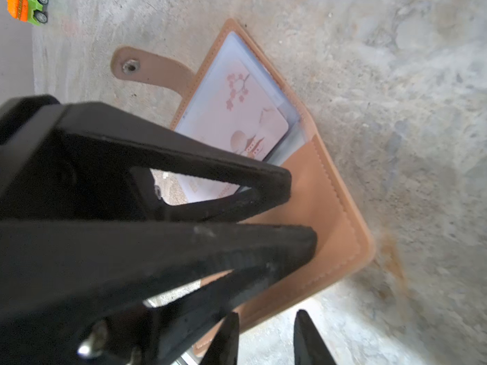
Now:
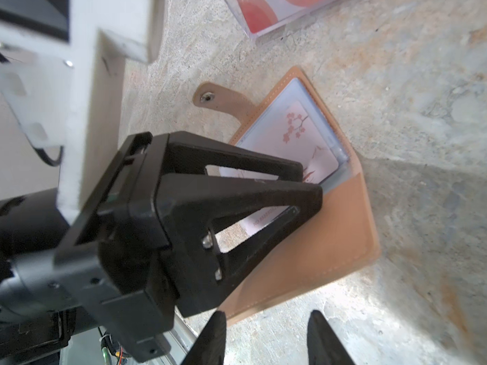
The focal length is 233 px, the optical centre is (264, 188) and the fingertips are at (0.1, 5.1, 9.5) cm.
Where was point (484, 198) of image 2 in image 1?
[425, 136]
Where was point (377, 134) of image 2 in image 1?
[319, 71]
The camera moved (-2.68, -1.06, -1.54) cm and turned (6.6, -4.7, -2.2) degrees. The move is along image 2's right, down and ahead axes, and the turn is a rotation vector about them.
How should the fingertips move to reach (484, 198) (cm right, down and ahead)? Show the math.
In image 1: (425, 136)
Lens distortion: small
Corrected for the turn = (425, 136) rotated by (-6.6, 4.7, 2.2) degrees = (453, 168)
Disparity in x = 453 - 484 = -31 px
Pixels from centre = 453 - 264 = 189 px
Depth = (focal length · move right - pixels from centre · move ahead) / disparity = (233 · (-2.68) - 189 · (-1.54)) / (-31) = (-624.44 - (-291.06)) / (-31) = -333.38 / (-31) = 10.8 cm
Right of the camera = (x - centre x) · depth / focal length = (484 - 264) · 10.8 / 233 = 10.2 cm
Down from the camera = (y - centre y) · depth / focal length = (198 - 188) · 10.8 / 233 = 0.5 cm
From the fingertips = (right, down, depth) - fingertips = (10.2, 0.5, 10.8) - (0.1, 5.1, 9.5) = (10.1, -4.6, 1.3) cm
Would the fingertips close on that exact spot? no
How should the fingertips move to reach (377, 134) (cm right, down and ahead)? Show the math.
In image 1: (319, 71)
Lens distortion: small
Corrected for the turn = (319, 71) rotated by (-6.6, 4.7, 2.2) degrees = (340, 103)
Disparity in x = 340 - 377 = -37 px
Pixels from centre = 340 - 264 = 76 px
Depth = (focal length · move right - pixels from centre · move ahead) / disparity = (233 · (-2.68) - 76 · (-1.54)) / (-37) = (-624.44 - (-117.04)) / (-37) = -507.4 / (-37) = 13.7 cm
Right of the camera ≈ 6.7 cm
Down from the camera ≈ -3.0 cm
From the fingertips = (right, down, depth) - fingertips = (6.7, -3.0, 13.7) - (0.1, 5.1, 9.5) = (6.6, -8.1, 4.2) cm
Would the fingertips close on that exact spot? no
